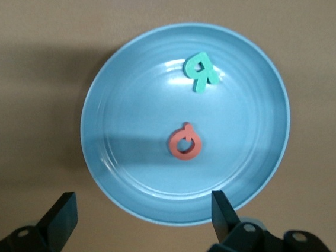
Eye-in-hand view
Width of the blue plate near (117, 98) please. Side to side, the width of the blue plate near (117, 98) is about 7.6in.
